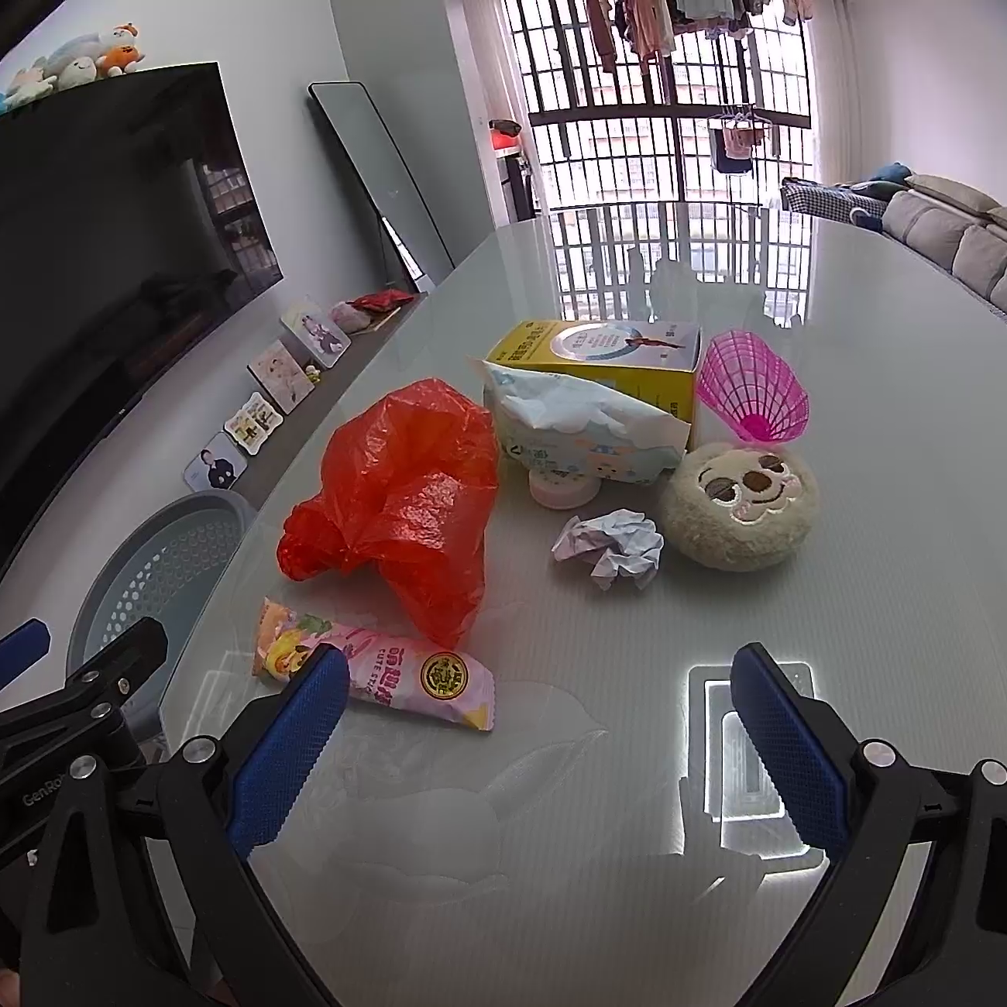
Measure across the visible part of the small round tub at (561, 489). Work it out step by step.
Actual size ≈ 3.6 cm
Edges: (529, 489), (595, 495)
Size in pixels = √((595 − 529)² + (495 − 489)²) = 66 px
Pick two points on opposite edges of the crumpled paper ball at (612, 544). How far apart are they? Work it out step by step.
Actual size ≈ 4.6 cm
Edges: (570, 520), (656, 570)
Size in pixels = √((656 − 570)² + (570 − 520)²) = 99 px
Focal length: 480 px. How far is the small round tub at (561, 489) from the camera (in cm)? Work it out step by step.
Depth = focal length × actual size / size in pixels = 480 × 3.6 / 66 = 26.2 cm
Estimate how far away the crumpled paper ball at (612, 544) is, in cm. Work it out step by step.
Depth = focal length × actual size / size in pixels = 480 × 4.6 / 99 = 22.3 cm
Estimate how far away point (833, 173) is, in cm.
232.5
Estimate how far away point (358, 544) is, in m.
0.141
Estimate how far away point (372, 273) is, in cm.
180.4
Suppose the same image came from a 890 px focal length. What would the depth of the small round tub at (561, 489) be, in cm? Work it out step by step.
Depth = focal length × actual size / size in pixels = 890 × 3.6 / 66 = 48.5 cm
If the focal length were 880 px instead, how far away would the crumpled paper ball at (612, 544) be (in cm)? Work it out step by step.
Depth = focal length × actual size / size in pixels = 880 × 4.6 / 99 = 40.9 cm
